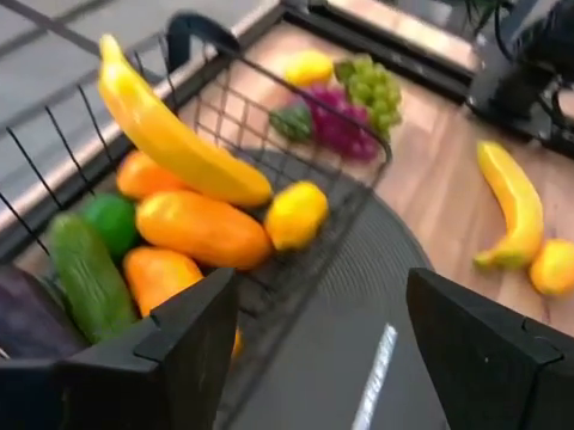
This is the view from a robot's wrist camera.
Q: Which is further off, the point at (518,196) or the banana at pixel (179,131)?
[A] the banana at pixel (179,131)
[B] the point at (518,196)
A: B
